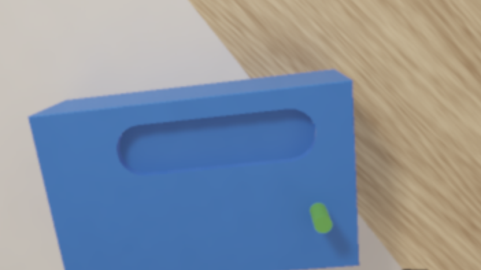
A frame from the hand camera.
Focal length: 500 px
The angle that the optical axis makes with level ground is 77 degrees.
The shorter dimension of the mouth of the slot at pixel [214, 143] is 2 centimeters.
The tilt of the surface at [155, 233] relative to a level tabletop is 0 degrees.
